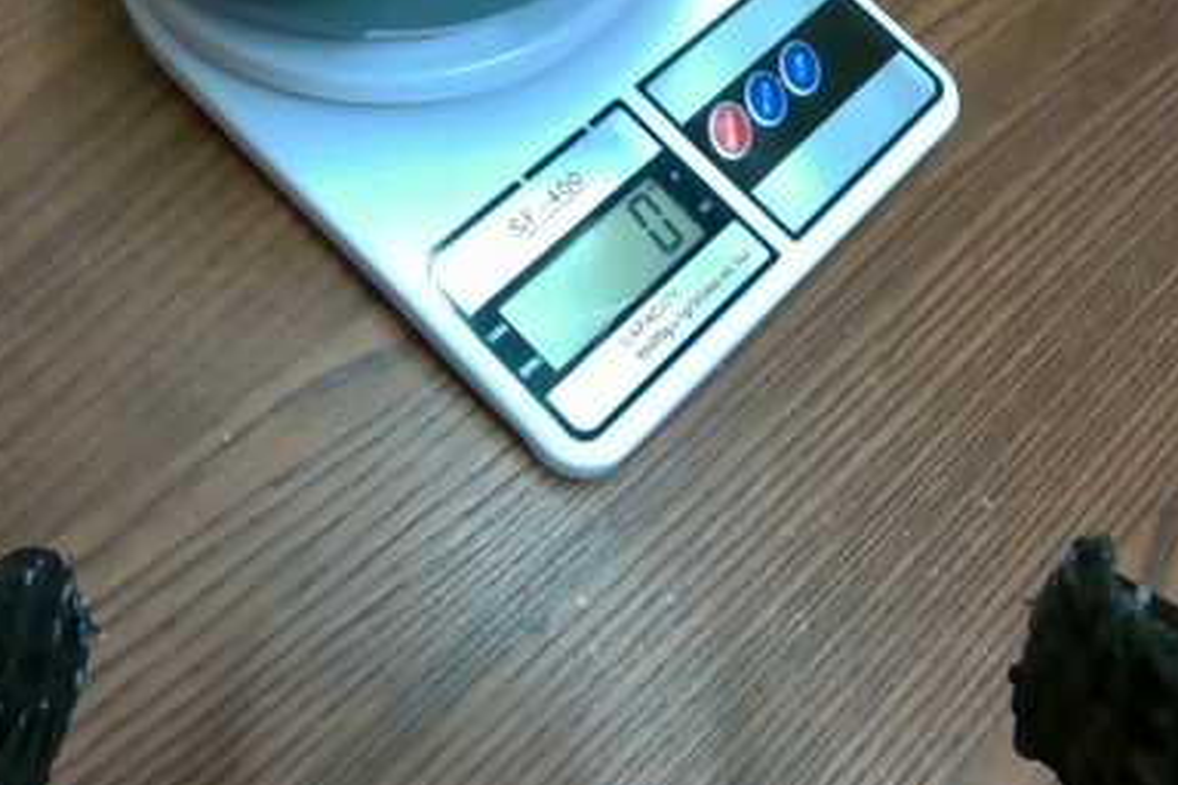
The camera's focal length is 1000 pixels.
Q1. Is the display's width bigger than 4.6 cm?
A1. no

Q2. Compute the depth of the white scale in camera coordinates. Reply in plain English.
A2. The camera's distance to the white scale comes out to 24.0 cm.

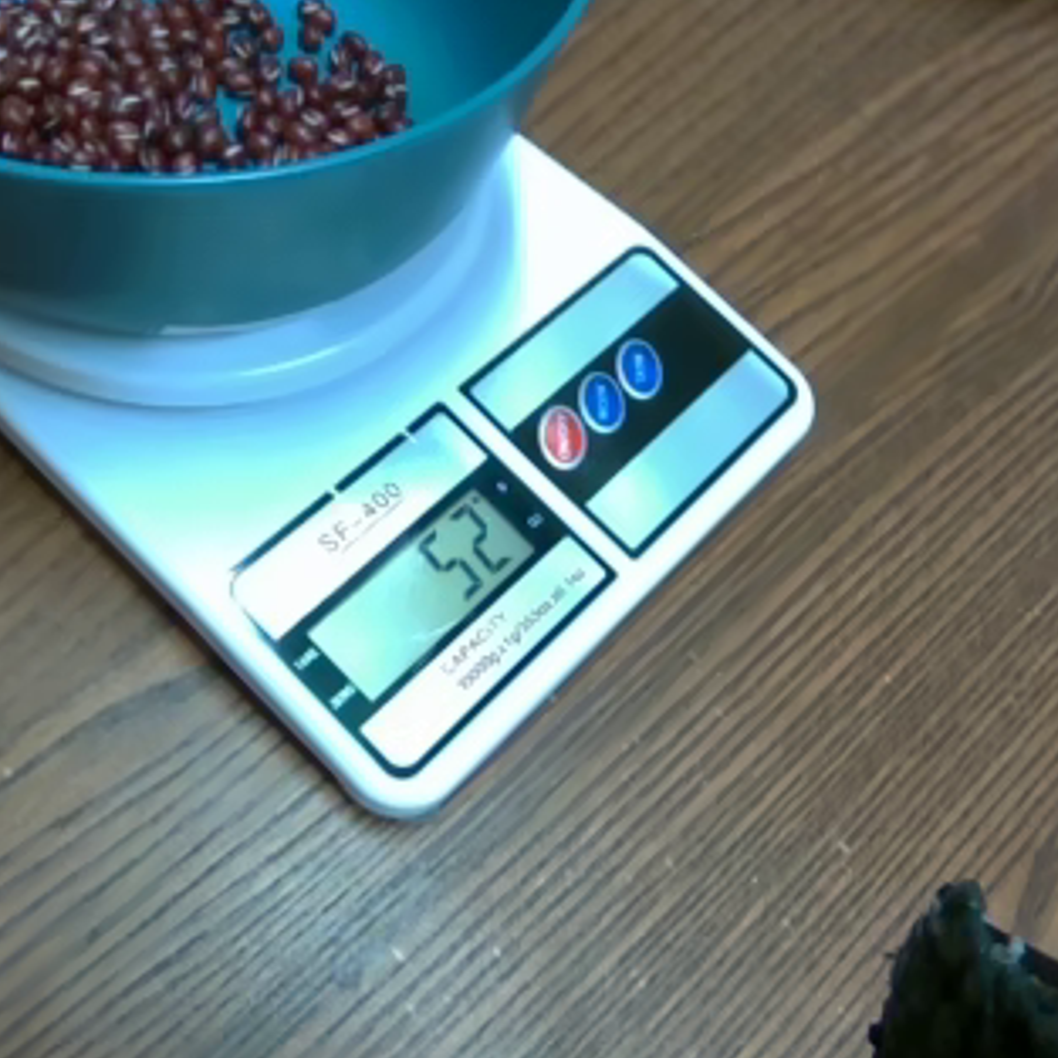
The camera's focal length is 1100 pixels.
Q3. Compute the depth of the display in camera coordinates. Reply in plain English.
A3. The camera's distance to the display comes out to 23.5 cm.

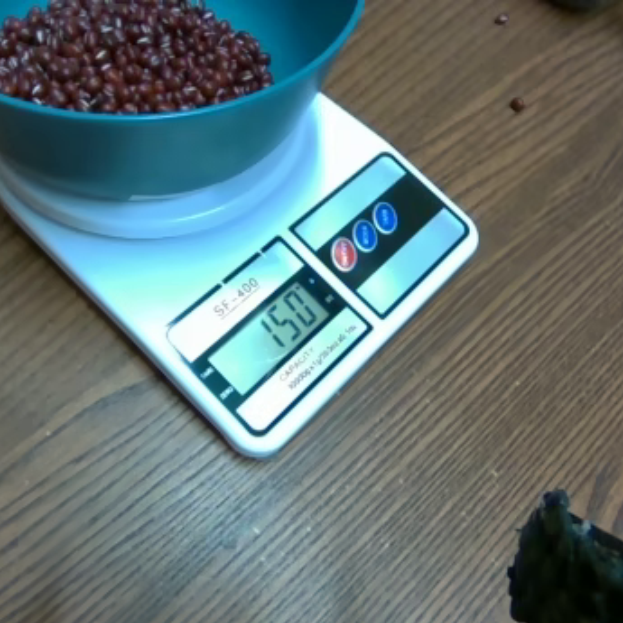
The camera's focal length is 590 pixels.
Q4. Compute the depth of the teal-blue bowl in camera coordinates. Reply in plain English.
A4. The camera's distance to the teal-blue bowl comes out to 18.4 cm.

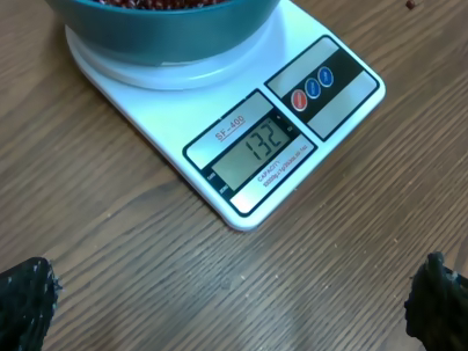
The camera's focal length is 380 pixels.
Q5. Compute the depth of the display at (x=263, y=141) in camera coordinates. Reply in plain English.
A5. The camera's distance to the display at (x=263, y=141) comes out to 23.5 cm.

